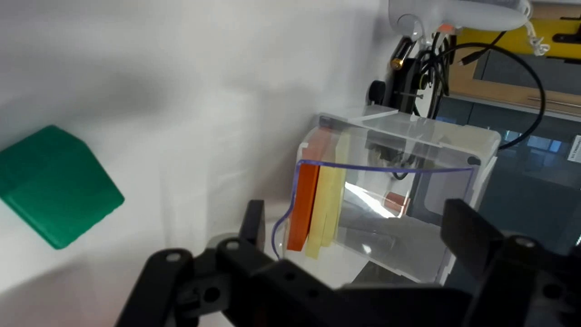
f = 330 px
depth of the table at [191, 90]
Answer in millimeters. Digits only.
184

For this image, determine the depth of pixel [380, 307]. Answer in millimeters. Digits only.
87

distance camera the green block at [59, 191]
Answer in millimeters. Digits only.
121

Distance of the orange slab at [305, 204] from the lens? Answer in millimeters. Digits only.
235

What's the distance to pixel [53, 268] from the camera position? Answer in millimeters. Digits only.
155

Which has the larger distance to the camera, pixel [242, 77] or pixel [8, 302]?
pixel [242, 77]

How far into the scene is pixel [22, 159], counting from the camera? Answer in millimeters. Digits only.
123

